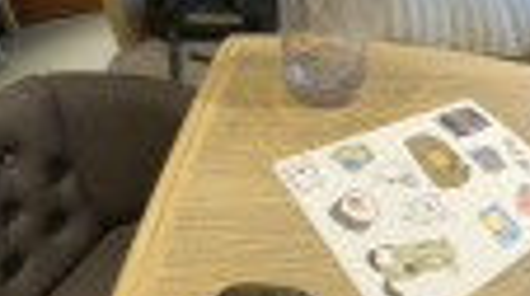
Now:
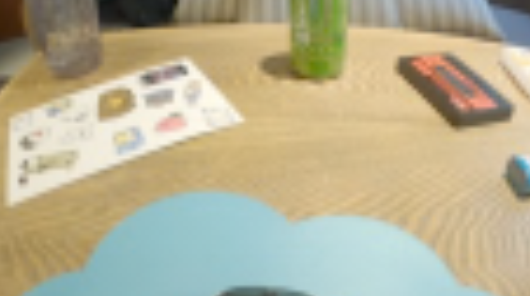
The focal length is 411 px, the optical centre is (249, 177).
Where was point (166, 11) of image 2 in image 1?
[277, 5]
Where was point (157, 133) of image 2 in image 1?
[520, 217]
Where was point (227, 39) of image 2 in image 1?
[485, 78]
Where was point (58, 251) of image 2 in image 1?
out of view
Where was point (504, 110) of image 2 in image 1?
out of view
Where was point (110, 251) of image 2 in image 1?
out of view
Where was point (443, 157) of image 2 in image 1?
out of view
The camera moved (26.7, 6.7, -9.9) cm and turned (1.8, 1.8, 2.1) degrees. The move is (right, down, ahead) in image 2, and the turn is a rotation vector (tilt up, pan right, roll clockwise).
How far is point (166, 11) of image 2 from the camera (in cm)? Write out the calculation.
Same point in image 1: (277, 5)
Lens distortion: too large to triangulate
Depth ≈ 111.4 cm
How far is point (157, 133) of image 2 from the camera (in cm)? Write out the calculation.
Same point in image 1: (520, 217)
Lens distortion: too large to triangulate
Depth ≈ 34.9 cm
